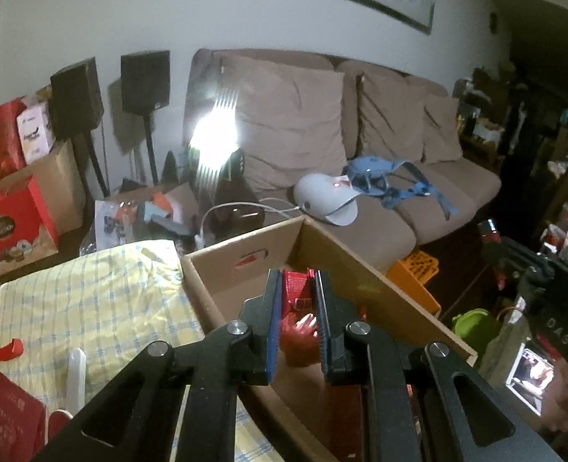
<question>I want to know how far pixel x=426, y=26 is from the camera. Measure in millimetres. A rough figure will do.</question>
<answer>1272 mm</answer>
<question>I want to know how far pixel x=426, y=26 is from pixel x=375, y=200. Measure in millimetres. A rough figure will do.</question>
<answer>1586 mm</answer>
<question>Which one is more in the foreground, pixel x=166, y=175 or pixel x=475, y=52?</question>
<answer>pixel x=166, y=175</answer>
